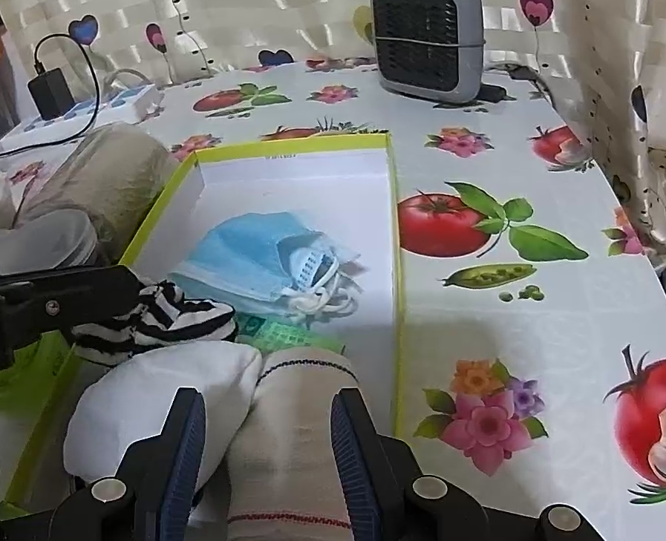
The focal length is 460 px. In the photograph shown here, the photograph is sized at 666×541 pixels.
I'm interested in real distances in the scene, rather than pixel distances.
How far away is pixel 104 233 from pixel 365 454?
22.6cm

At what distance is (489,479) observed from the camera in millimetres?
165

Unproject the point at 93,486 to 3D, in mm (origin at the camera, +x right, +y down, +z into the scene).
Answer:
(-44, 41, 70)

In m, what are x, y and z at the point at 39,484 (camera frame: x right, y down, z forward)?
(-0.125, 0.094, 0.153)

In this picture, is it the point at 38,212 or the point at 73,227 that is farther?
the point at 38,212

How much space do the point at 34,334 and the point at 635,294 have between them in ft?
0.934

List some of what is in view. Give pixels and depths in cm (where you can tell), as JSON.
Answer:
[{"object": "beige rolled sock", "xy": [297, 443], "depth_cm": 13.7}, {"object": "white sock", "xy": [163, 413]}]

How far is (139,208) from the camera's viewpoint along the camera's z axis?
299mm

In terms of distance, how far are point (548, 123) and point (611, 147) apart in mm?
189

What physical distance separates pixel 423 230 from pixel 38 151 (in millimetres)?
527

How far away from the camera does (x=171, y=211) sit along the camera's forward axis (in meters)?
0.299

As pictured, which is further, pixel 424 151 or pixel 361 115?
pixel 361 115

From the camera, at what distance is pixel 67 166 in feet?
0.940

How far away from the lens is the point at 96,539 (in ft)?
0.187

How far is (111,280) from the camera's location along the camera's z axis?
0.152 meters

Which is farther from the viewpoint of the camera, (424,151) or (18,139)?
(18,139)

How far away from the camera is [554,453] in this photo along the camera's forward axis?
6.64 inches

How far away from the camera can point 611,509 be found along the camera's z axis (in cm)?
14.4
